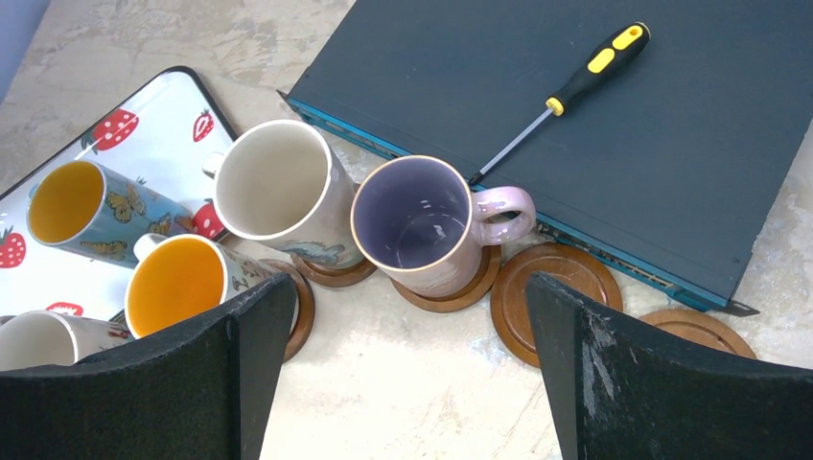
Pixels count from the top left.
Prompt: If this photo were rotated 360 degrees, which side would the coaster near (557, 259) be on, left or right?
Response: right

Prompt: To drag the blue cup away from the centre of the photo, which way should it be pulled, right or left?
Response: left

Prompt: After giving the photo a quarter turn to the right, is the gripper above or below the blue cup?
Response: below

